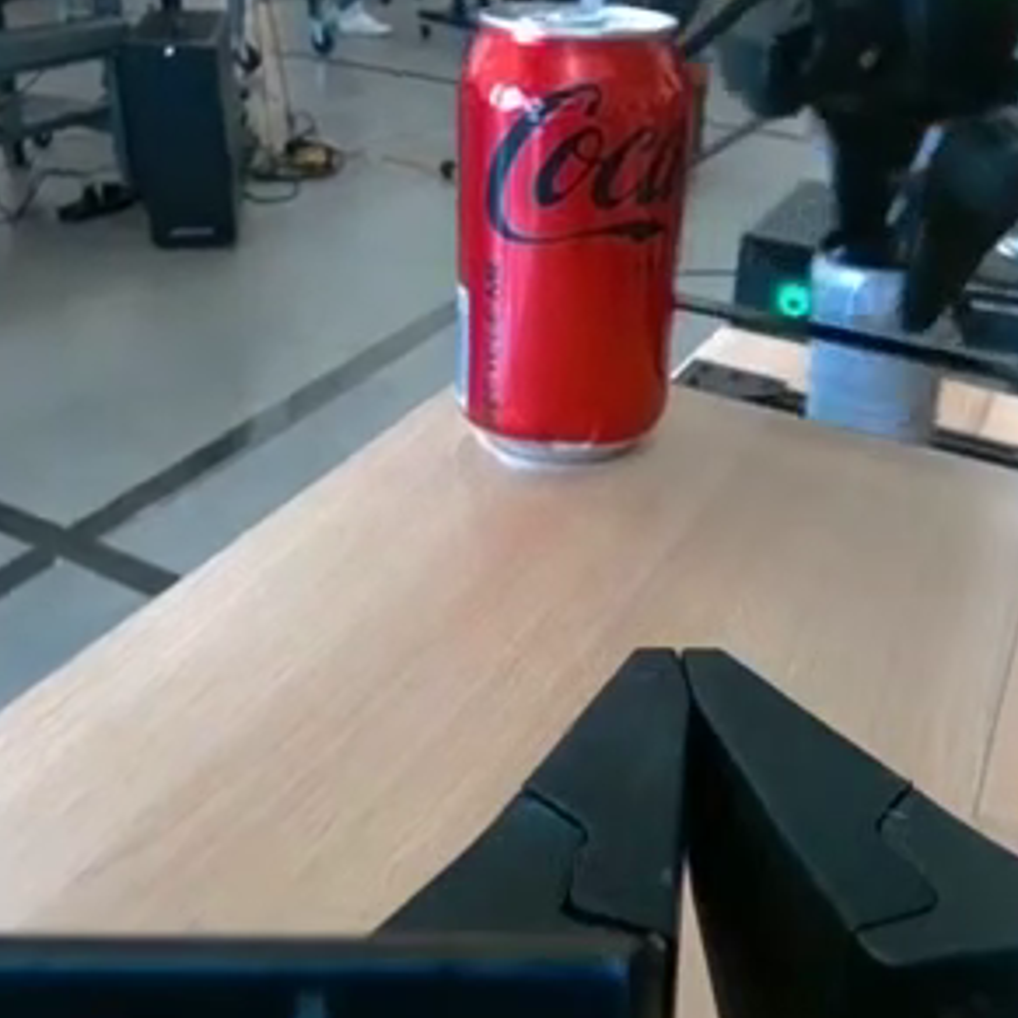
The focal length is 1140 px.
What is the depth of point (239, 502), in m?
2.18
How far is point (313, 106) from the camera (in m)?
4.69
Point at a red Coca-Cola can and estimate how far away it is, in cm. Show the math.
Location: (578, 110)
Opposite edges: (577, 8), (577, 460)
Size in the image = 460 - 8 = 452 px
True size ≈ 11.1 cm
Distance = focal length * true size / size in the image = 1140 * 11.1 / 452 = 28.0 cm
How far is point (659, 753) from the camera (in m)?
0.08
